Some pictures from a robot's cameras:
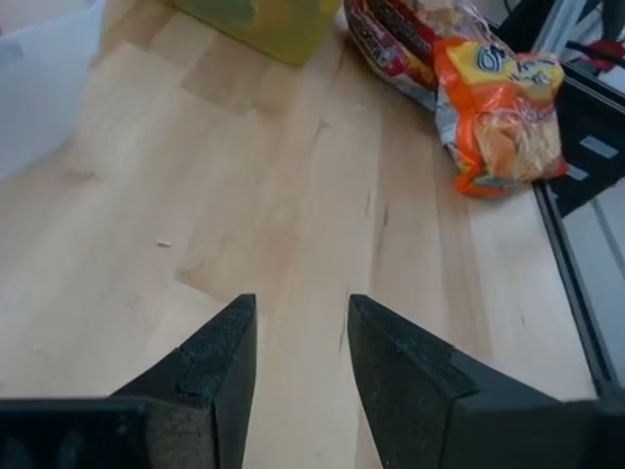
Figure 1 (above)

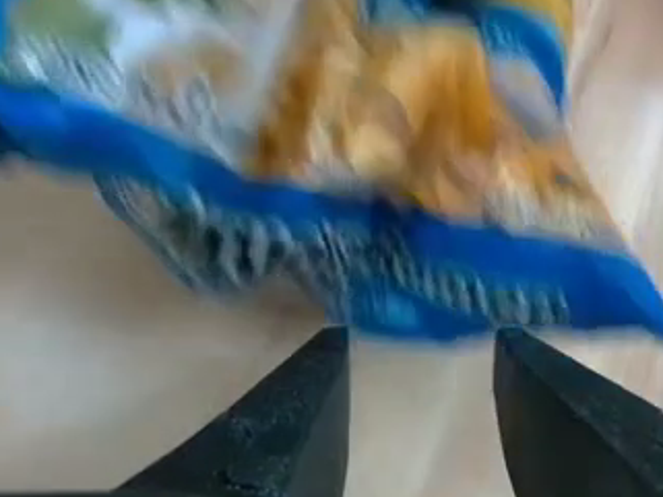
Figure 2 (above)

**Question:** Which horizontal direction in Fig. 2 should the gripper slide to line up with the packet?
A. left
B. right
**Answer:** A

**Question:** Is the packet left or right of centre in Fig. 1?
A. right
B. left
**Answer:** A

